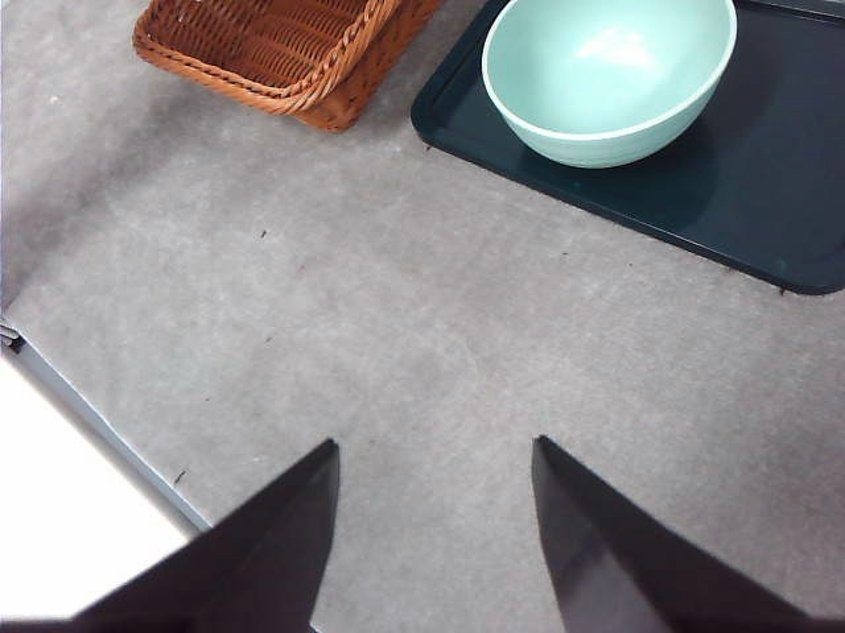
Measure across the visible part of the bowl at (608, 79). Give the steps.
True size ≈ 10.7 cm
Edges: (485, 84), (717, 84)
Size in the image = 717 - 485 = 232 px
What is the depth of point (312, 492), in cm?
10.0
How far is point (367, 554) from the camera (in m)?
0.290
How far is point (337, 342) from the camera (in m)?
0.343
